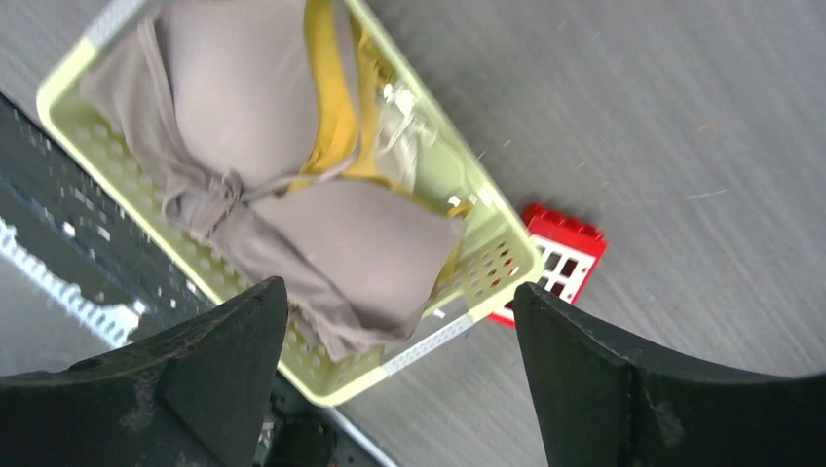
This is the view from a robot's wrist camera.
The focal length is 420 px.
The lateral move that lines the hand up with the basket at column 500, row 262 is 0.073 m to the right.
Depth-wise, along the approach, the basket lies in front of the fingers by 0.108 m.
